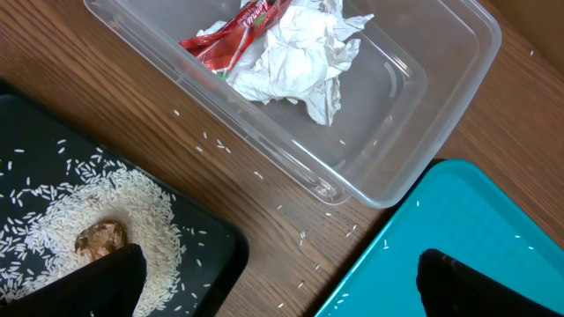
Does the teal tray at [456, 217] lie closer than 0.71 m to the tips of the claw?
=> Yep
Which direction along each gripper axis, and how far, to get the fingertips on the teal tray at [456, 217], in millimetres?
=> The gripper should go 193 mm right, 124 mm down and 185 mm forward.
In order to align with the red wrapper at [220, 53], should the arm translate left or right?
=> Left, that's it.
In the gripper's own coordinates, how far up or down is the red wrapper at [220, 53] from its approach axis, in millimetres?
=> Move the gripper 46 mm up.
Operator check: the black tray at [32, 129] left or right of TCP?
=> Hmm, left.
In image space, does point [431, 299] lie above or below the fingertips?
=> Point [431, 299] appears below the fingertips in the picture.
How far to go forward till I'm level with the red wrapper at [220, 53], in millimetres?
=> 196 mm in the pointing direction.
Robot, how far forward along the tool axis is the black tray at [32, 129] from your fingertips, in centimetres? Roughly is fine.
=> 16 cm from the fingertips.
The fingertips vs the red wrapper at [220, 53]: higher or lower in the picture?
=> In the picture, the fingertips appear lower than the red wrapper at [220, 53].
